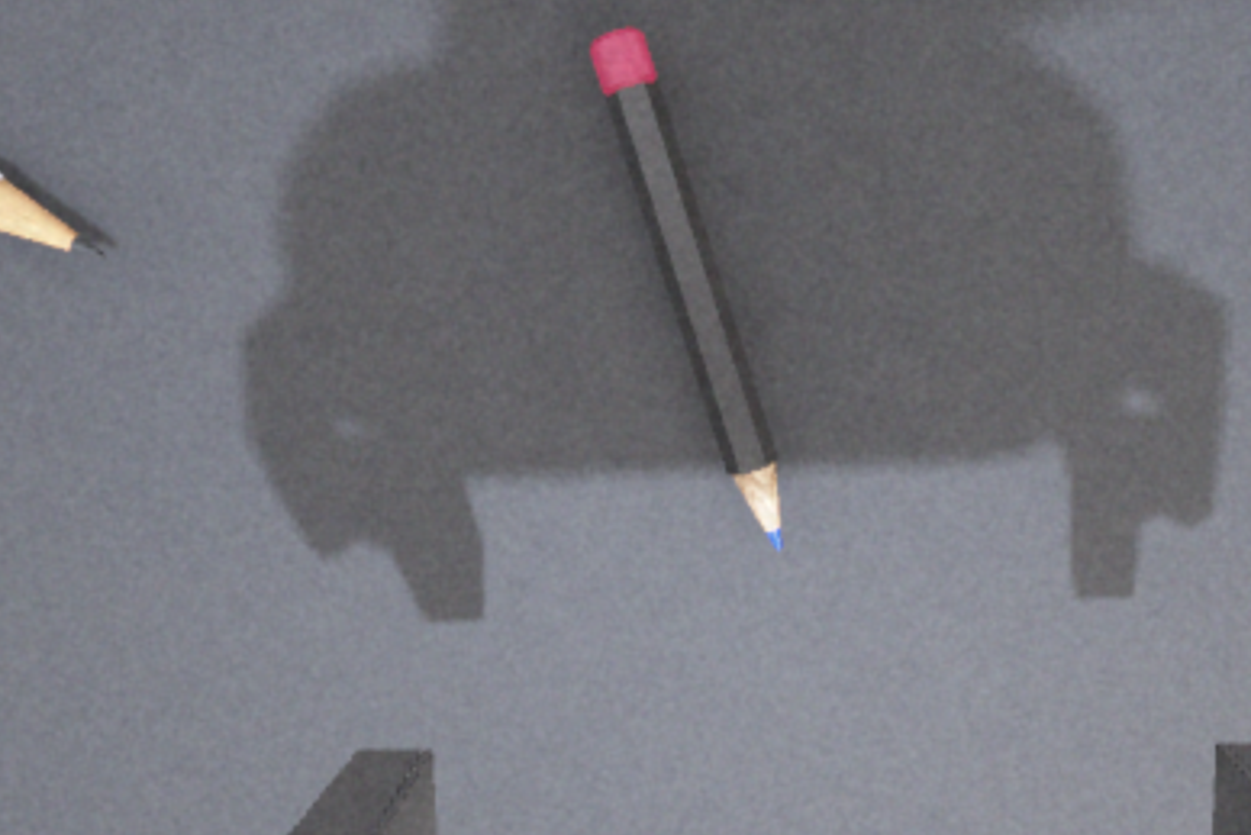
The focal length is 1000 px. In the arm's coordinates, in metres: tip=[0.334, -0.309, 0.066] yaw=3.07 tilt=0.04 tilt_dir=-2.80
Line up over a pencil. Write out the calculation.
Pencil: pixel (688, 269)
Spot straight below the gripper: (789, 655)
Error right in the picture ≈ -0.017 m
Error up in the picture ≈ 0.069 m
Picture right, in the arm's axes = (cos(yaw), sin(yaw)) = (cos(3.07), sin(3.07)) = (-0.997, 0.072)
Picture up, in the arm's axes = (-sin(yaw), cos(yaw)) = (-0.072, -0.997)
Move = error right × picture right + error up × picture up = -0.017 × (-0.997, 0.072) + 0.069 × (-0.072, -0.997) = (0.012, -0.070) m
Target = tip + move = (0.334, -0.309) + (0.012, -0.070) = (0.346, -0.379) m
Length of the move = √(0.012² + (-0.070)²) = 0.071 m
Lined up to begin with (within 0.02 m)? 0.071 ≥ 0.02, so no
